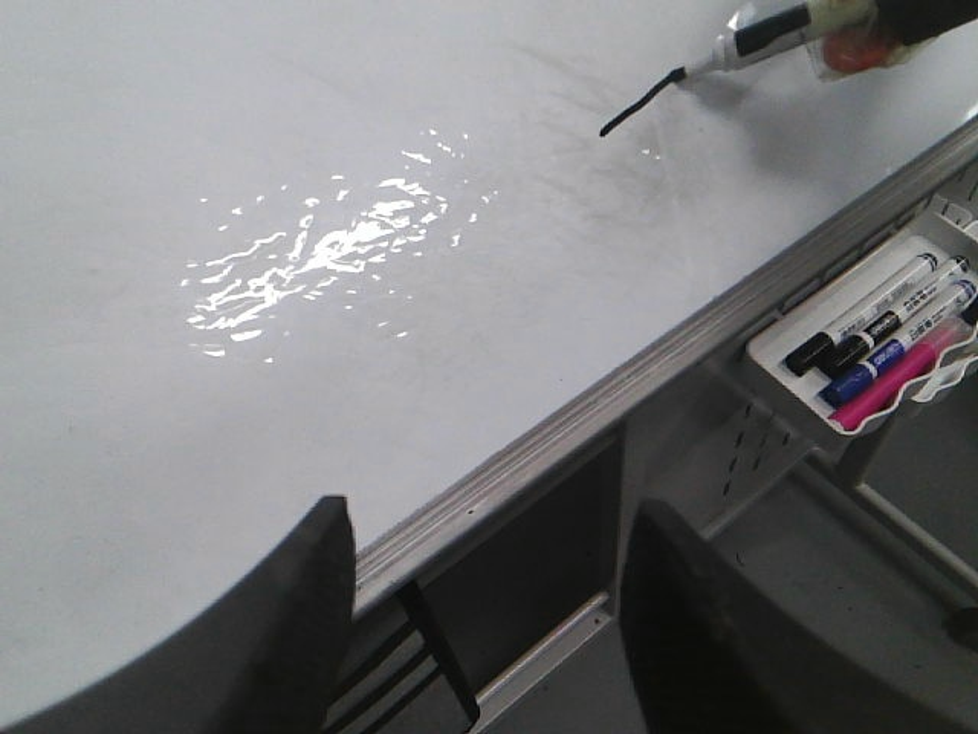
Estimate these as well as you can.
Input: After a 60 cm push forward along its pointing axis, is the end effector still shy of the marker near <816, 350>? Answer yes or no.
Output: no
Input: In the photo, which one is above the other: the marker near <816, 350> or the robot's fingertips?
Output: the marker near <816, 350>
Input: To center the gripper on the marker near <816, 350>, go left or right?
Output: right
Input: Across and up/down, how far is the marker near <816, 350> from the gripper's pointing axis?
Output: right by 21.9 cm, then down by 11.1 cm
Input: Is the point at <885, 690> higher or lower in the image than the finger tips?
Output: lower
